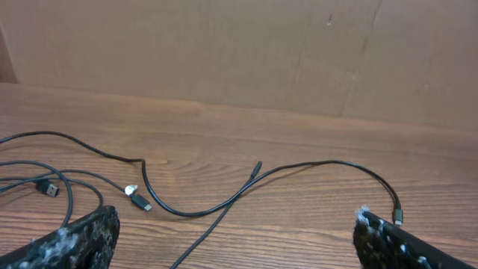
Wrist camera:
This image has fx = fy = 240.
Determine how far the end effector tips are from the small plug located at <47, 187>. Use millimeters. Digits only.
320

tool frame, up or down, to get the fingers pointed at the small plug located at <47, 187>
down

